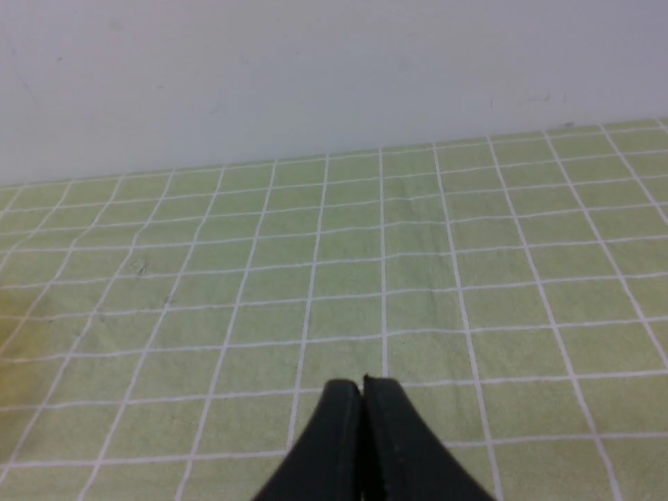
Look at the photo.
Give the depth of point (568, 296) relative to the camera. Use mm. About 403 millimeters.
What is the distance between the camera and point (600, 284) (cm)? About 40.9 centimeters.
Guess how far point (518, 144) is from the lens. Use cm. About 59.8 centimeters.
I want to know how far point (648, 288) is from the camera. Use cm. About 39.9 centimeters.
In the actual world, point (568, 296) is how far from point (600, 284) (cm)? About 2.5 centimeters.
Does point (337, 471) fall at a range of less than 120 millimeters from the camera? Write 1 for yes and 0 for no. 1
